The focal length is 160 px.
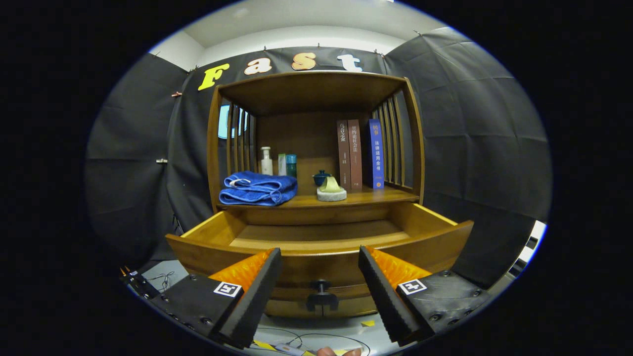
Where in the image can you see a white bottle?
[266, 161]

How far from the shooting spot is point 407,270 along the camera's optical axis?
8.4cm

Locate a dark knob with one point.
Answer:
(321, 294)

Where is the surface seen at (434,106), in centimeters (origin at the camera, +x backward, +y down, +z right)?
(-71.0, -57.2, 72.7)

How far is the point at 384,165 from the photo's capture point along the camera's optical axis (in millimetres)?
584

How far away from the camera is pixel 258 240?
0.391m

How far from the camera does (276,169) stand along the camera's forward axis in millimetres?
688

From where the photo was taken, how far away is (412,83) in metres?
0.833

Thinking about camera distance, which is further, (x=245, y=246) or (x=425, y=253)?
(x=245, y=246)

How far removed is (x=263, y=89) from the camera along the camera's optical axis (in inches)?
15.08

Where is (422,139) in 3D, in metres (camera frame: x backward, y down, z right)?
(-0.342, -0.135, 0.264)

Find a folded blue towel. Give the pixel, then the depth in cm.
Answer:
(258, 189), 36.7 cm

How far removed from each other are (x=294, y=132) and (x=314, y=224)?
1.486ft

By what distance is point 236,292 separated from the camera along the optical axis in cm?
5.7

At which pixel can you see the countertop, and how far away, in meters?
(376, 197), 0.403 meters

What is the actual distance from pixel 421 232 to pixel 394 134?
367 mm

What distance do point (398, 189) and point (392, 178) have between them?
92 mm

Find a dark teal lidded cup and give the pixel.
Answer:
(321, 177)

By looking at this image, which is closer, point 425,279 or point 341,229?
point 425,279

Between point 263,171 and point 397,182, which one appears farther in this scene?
point 263,171

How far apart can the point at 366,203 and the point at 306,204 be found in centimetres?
13.7

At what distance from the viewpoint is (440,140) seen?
733mm
